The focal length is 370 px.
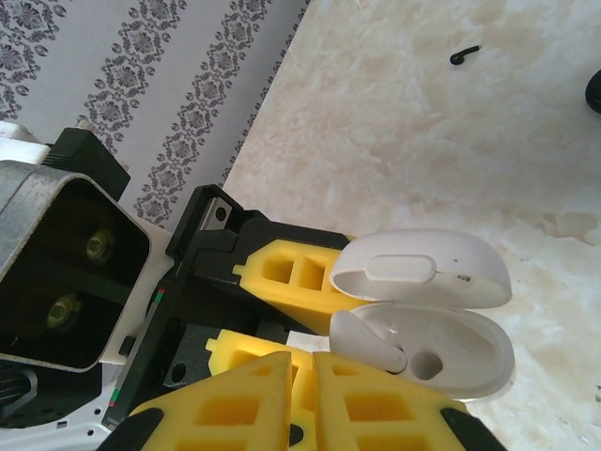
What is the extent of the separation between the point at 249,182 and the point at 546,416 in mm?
497

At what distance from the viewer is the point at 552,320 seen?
30.7 cm

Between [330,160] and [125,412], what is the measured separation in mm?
450

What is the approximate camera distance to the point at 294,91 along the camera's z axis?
2.054 ft

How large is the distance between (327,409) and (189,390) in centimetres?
2.7

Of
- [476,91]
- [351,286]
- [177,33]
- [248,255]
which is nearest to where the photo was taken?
[351,286]

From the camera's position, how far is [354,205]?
474mm

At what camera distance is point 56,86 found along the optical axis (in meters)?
0.524

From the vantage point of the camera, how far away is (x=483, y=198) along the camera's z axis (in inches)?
14.69

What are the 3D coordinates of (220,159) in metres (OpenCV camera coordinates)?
(-0.159, -0.139, 0.732)

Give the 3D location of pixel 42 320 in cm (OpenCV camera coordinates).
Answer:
(-5.9, 2.1, 8.3)

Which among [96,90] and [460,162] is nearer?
[460,162]

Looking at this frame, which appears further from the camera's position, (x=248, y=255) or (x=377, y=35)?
(x=377, y=35)

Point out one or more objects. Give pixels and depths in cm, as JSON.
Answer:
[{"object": "marble tabletop", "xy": [423, 141], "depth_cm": 43.8}]

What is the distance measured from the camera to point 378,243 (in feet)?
0.309

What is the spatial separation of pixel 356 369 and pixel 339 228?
1.320 ft

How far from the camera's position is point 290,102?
62.4 cm

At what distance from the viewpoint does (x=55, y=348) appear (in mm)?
87
